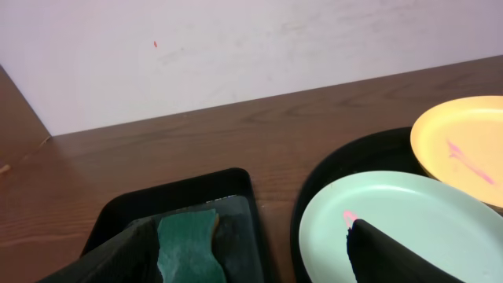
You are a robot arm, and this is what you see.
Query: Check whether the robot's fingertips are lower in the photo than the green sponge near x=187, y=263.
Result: No.
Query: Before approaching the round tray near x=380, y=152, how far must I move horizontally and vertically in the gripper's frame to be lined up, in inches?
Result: The gripper should go 7.1 inches to the right and 4.0 inches down.
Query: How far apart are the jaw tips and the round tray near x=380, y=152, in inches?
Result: Approximately 12.7 inches.
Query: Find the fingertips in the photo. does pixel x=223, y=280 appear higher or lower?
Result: In the photo, pixel x=223, y=280 appears lower than the fingertips.
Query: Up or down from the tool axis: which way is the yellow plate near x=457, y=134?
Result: It's down.
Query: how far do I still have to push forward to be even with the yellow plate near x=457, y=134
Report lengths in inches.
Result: 9.2 inches in the pointing direction.
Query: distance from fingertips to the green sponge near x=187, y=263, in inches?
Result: Something like 7.0 inches.
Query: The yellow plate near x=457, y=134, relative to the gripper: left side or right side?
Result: Right, no doubt.
